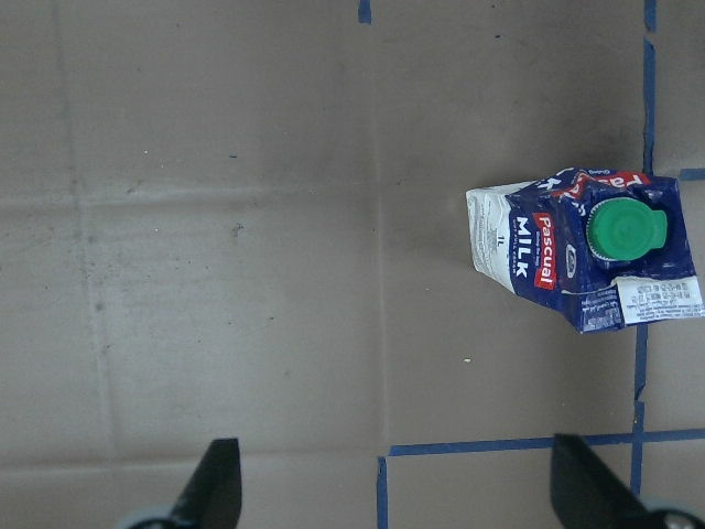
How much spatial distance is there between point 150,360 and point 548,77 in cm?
42.1

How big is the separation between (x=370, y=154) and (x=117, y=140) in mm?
213

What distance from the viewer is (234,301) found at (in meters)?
0.449

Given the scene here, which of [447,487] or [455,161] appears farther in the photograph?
[447,487]

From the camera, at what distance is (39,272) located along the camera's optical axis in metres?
0.443

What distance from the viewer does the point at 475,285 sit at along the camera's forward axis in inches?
17.77

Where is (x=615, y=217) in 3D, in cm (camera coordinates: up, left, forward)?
(2.3, -12.9, 25.4)

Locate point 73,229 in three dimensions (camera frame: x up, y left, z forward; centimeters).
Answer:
(3.0, 24.1, 43.9)

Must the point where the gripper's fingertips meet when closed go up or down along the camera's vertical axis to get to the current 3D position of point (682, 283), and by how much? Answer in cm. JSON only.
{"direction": "up", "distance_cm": 4.8}

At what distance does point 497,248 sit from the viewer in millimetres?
354

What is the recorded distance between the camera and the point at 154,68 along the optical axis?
16.64 inches

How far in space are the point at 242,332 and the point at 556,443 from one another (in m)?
0.347

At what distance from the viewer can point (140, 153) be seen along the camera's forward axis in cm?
43.1

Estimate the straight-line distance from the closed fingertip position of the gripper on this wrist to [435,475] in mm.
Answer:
348

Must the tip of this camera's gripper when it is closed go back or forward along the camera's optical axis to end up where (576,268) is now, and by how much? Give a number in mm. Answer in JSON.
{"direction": "forward", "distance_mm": 104}

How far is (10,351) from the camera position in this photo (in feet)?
1.483

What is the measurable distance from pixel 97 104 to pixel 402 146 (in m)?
0.257

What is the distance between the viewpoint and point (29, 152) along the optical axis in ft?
1.411

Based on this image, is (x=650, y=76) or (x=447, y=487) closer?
(x=650, y=76)

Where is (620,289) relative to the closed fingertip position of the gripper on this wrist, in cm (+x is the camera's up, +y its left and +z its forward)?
(4.5, -12.7, 10.7)

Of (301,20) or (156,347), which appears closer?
(301,20)

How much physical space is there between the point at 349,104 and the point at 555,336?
27.3 centimetres

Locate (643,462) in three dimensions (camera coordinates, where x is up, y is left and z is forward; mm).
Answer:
(-185, -271, 477)

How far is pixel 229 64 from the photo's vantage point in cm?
42.3

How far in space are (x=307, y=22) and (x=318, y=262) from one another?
0.652 feet
